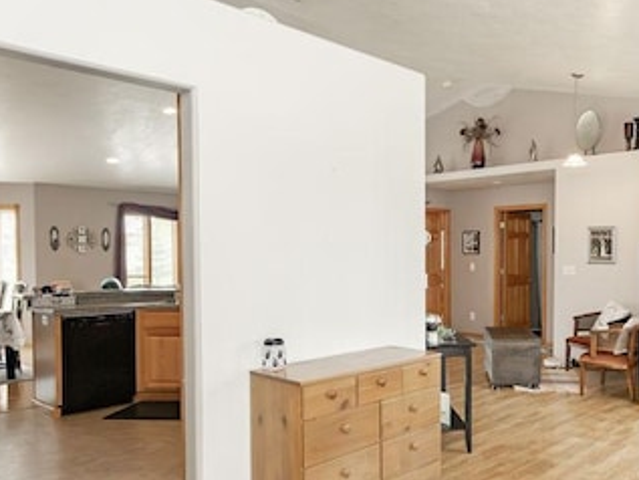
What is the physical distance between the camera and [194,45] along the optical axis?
9.05 feet

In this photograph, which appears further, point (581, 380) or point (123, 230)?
point (123, 230)

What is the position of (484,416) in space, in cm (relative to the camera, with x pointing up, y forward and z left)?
(-148, 488, -139)

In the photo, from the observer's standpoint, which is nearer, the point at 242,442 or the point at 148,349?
the point at 242,442

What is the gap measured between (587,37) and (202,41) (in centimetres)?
285

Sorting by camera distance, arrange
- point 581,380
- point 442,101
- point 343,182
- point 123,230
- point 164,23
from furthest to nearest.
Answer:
point 123,230 → point 442,101 → point 581,380 → point 343,182 → point 164,23

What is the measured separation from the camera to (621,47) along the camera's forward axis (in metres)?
4.30

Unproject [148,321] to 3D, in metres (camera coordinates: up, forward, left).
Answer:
(-0.73, 5.73, 1.47)

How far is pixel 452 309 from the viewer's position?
31.9 ft

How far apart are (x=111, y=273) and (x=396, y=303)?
310 inches

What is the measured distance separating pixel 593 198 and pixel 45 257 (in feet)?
26.2

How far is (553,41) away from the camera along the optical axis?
4449 millimetres

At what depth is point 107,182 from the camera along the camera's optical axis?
9938 millimetres

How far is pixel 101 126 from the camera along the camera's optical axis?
19.6 feet

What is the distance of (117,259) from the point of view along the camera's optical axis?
34.7 feet

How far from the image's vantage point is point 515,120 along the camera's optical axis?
26.4 feet

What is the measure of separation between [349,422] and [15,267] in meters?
8.72

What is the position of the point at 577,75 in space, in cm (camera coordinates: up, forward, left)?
(157, 555, -247)

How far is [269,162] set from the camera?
2974 mm

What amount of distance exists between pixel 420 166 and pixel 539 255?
247 inches

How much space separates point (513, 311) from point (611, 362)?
12.5 ft

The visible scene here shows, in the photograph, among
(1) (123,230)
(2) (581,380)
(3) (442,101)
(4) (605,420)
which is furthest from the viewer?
(1) (123,230)

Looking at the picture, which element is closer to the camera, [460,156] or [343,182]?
[343,182]
